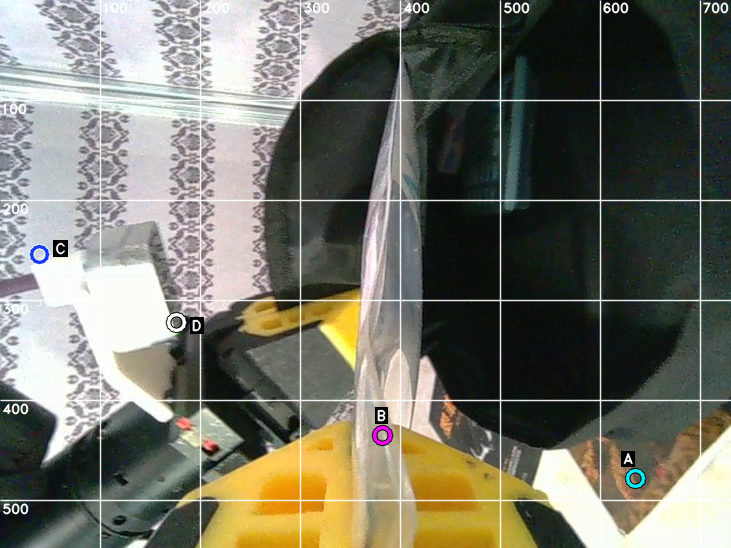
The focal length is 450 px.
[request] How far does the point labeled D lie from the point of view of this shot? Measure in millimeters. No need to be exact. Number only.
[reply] 185
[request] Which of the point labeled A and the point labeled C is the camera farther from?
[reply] point labeled C
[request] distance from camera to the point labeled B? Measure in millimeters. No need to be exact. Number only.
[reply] 69
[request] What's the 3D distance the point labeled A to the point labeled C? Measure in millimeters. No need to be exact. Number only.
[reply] 787
